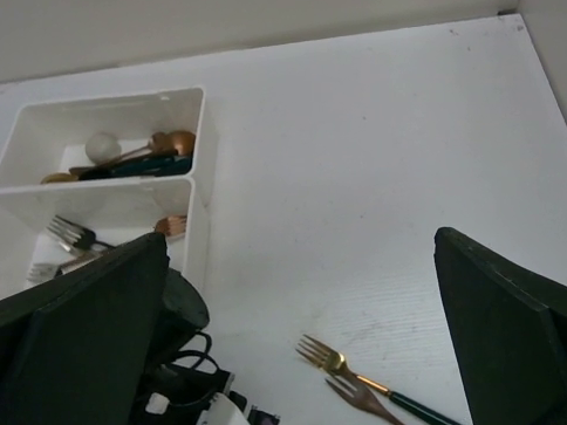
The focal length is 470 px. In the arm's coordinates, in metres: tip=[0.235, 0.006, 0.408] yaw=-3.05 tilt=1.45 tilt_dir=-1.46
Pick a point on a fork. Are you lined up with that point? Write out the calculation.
Fork: pixel (312, 349)
Where the gripper would land if lowered straight down: (364, 401)
Error right in the image ≈ -0.054 m
Error up in the image ≈ 0.053 m
Image right, in the arm's axes = (cos(yaw), sin(yaw)) = (cos(-3.05), sin(-3.05)) = (-0.996, -0.091)
Image up, in the arm's axes = (-sin(yaw), cos(yaw)) = (0.091, -0.996)
Move = error right × image right + error up × image up = -0.054 × (-0.996, -0.091) + 0.053 × (0.091, -0.996) = (0.059, -0.048) m
New position = tip + move = (0.235, 0.006) + (0.059, -0.048) = (0.294, -0.042) m
Length of the move = √(0.059² + (-0.048)²) = 0.076 m
Lined up (within 0.02 m)? 0.076 ≥ 0.02, so no
